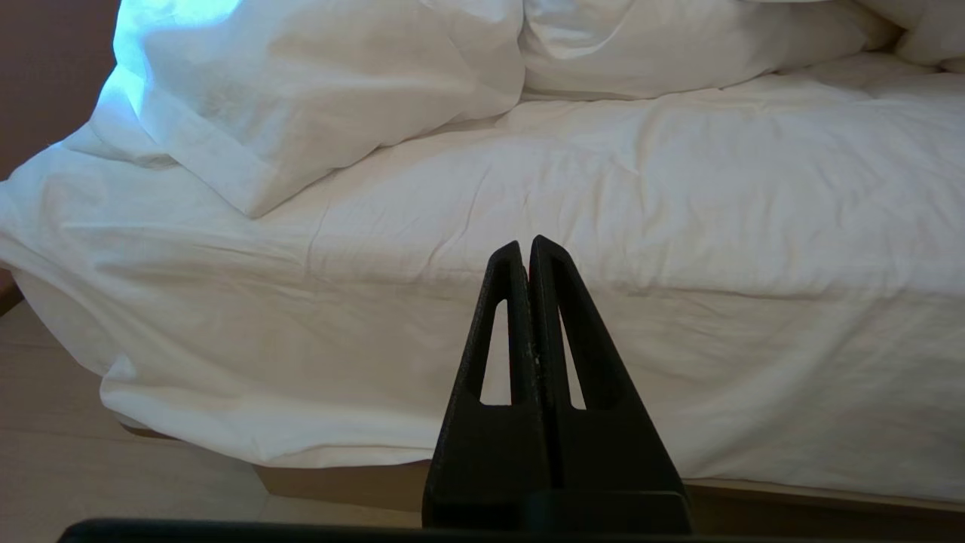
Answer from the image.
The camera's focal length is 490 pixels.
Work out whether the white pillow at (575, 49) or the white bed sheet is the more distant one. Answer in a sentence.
From the camera's viewpoint, the farther of the white pillow at (575, 49) and the white bed sheet is the white pillow.
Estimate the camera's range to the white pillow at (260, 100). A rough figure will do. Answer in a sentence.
The white pillow at (260, 100) lies at roughly 17 inches from the camera.
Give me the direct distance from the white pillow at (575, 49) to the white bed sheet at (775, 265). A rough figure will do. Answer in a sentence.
The actual distance between the white pillow at (575, 49) and the white bed sheet at (775, 265) is close to 12 inches.
